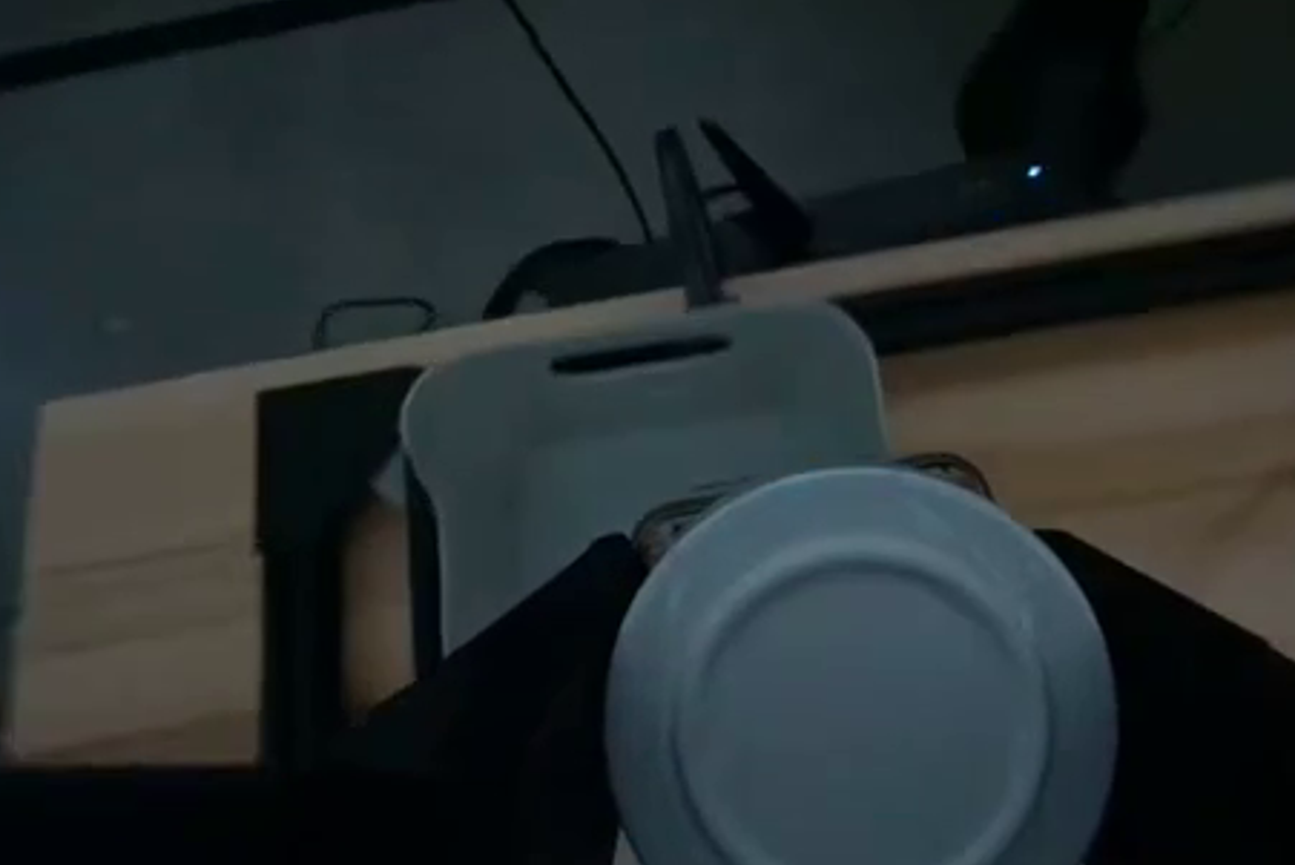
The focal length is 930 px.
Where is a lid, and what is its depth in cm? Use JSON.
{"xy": [865, 714], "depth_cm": 8.0}
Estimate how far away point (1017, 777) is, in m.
0.08
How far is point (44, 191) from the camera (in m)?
1.52
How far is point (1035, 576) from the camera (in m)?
0.08
